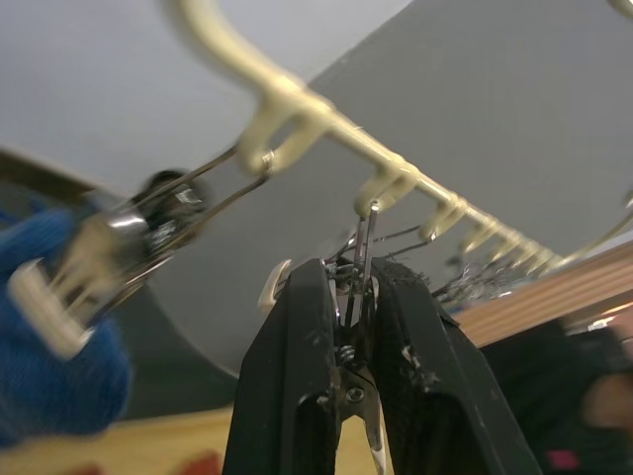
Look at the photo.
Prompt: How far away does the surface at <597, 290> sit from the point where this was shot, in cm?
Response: About 40.6 centimetres.

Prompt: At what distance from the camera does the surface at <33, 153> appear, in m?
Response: About 0.894 metres.

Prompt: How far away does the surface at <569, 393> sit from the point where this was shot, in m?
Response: About 0.775 metres.

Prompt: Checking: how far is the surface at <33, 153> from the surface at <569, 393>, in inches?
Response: About 50.5 inches.

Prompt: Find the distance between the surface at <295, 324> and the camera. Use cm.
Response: About 6.9 centimetres.

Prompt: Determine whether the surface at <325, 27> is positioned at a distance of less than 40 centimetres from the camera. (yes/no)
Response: No.

